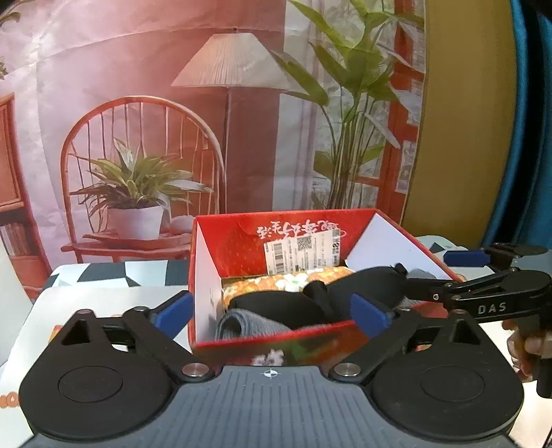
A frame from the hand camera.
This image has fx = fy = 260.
### How far is the red cardboard box at 242,241 located from the white mat at 104,303?
a) 0.565 meters
b) 1.201 meters
c) 0.266 meters
c

### Could you estimate how far the white mat at 104,303 is from the camera?
a) 0.609 meters
b) 1.039 meters
c) 0.357 meters
d) 1.773 meters
c

### How far back from the lens is the red cardboard box at 242,241?
a) 0.263 meters
b) 0.416 meters
b

### What depth does the camera see the point at 288,272 at?
a) 0.899 meters
b) 1.758 meters
c) 0.459 meters
d) 0.235 meters
c

### Out of the printed backdrop at 207,121 and the point at 135,277, which one is the farther away?
a) the point at 135,277
b) the printed backdrop at 207,121
b

### How far away from the viewer does the orange flowered cloth at 286,281 sit?
a) 0.103 meters
b) 0.207 meters
c) 0.419 meters
d) 0.051 meters
c

### Compute the depth of the point at 374,197 in camera coordinates.
a) 0.666 meters
b) 1.198 meters
a

### The orange flowered cloth at 286,281 and the printed backdrop at 207,121: distance?
a) 0.387 meters
b) 0.596 meters
a

